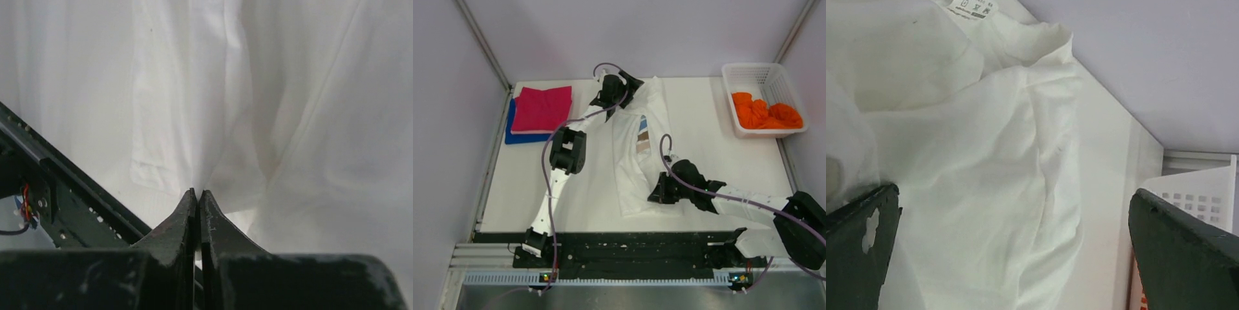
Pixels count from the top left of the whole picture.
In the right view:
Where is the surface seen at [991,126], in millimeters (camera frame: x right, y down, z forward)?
(-17, -12, 168)

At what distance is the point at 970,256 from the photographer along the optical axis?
0.169 metres

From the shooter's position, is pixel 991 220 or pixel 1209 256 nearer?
pixel 1209 256

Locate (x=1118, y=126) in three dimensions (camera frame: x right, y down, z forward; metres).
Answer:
(0.086, -0.029, 0.408)

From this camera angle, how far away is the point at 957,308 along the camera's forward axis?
168 mm

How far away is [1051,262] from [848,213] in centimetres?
12.2

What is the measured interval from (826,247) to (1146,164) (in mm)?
477

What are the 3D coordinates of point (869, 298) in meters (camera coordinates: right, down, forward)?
(-0.050, 0.044, 0.121)

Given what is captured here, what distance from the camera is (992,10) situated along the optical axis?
0.196m

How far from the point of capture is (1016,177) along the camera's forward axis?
18.0cm

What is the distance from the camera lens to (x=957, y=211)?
16.1 centimetres

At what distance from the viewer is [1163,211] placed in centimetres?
11.9

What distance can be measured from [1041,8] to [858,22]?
14.4cm

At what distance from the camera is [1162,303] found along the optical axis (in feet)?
0.387

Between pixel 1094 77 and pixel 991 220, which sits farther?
pixel 1094 77

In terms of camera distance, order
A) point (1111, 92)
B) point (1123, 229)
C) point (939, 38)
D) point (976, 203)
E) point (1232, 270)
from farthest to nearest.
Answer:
point (1123, 229), point (1111, 92), point (976, 203), point (939, 38), point (1232, 270)

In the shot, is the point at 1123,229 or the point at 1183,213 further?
the point at 1123,229

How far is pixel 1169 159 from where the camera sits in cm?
64.6

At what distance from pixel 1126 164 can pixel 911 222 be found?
0.330 m

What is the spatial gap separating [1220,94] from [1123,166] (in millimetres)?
120

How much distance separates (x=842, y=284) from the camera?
0.101m

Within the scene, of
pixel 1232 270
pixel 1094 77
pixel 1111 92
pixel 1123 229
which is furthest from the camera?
pixel 1123 229
